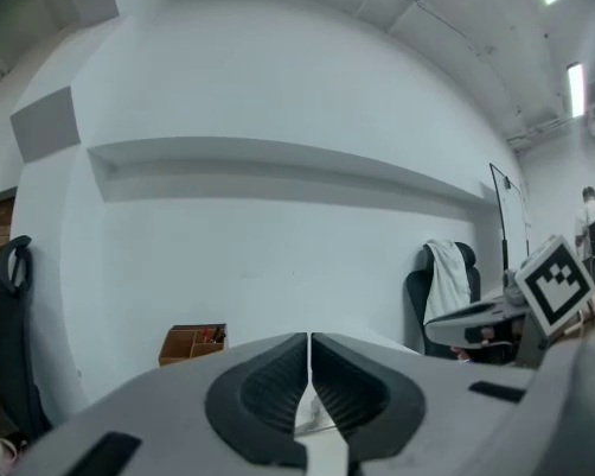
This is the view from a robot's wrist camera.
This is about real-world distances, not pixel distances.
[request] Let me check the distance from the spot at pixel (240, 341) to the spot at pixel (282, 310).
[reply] 19.9 centimetres
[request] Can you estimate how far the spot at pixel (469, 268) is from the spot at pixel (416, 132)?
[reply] 83.0 centimetres
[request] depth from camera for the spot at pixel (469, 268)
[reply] 76.8 centimetres
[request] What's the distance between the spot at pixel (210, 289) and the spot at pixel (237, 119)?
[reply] 58.9 centimetres
